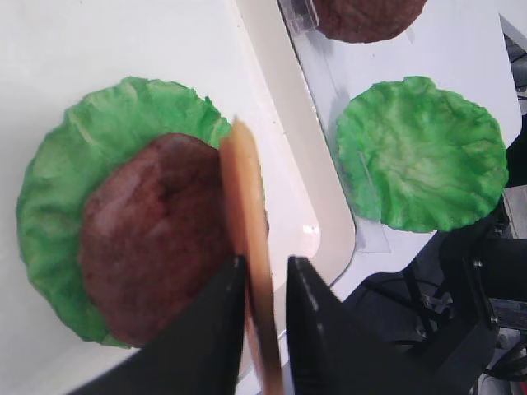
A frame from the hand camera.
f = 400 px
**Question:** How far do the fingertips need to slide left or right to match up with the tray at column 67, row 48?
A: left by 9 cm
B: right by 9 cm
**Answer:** A

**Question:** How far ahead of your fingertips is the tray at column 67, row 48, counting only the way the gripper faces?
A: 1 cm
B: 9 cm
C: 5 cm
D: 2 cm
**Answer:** B

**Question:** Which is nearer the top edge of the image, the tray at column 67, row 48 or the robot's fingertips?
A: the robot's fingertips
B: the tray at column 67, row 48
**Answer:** B

